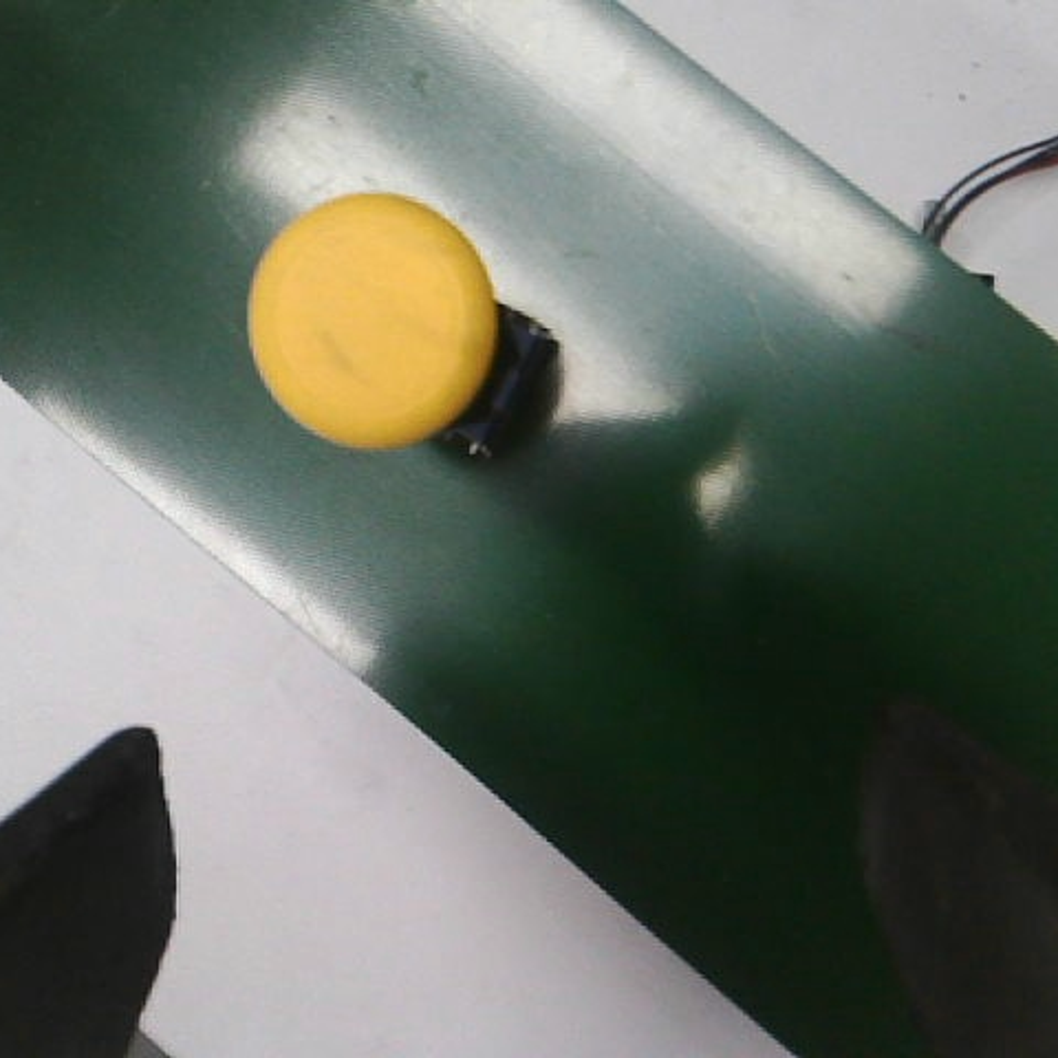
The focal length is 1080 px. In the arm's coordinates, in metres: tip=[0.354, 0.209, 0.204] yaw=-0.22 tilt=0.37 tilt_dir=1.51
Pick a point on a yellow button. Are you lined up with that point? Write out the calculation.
Yellow button: pixel (371, 314)
Spot straight below the gripper: (562, 657)
Offset right in the picture ≈ -0.024 m
Offset up in the picture ≈ 0.062 m
Picture right, in the arm's axes = (cos(yaw), sin(yaw)) = (cos(-0.22), sin(-0.22)) = (0.976, -0.218)
Picture up, in the arm's axes = (-sin(yaw), cos(yaw)) = (0.218, 0.976)
Move = offset right × picture right + offset up × picture up = -0.024 × (0.976, -0.218) + 0.062 × (0.218, 0.976) = (-0.010, 0.066) m
Target = tip + move = (0.354, 0.209) + (-0.010, 0.066) = (0.344, 0.275) m
Length of the move = √((-0.010)² + 0.066²) = 0.067 m
Lined up (within 0.02 m)? 0.067 ≥ 0.02, so no
